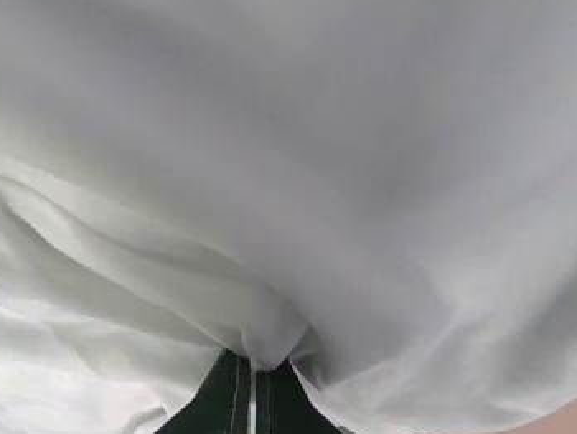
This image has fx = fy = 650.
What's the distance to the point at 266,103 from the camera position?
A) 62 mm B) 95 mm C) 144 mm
B) 95 mm
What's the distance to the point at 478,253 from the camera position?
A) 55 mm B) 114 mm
B) 114 mm
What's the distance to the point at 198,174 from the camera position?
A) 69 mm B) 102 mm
B) 102 mm
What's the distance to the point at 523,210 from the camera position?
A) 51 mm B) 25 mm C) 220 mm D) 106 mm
D) 106 mm
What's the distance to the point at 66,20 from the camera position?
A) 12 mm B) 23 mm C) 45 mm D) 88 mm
D) 88 mm
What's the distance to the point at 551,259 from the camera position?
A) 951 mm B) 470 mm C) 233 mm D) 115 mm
D) 115 mm
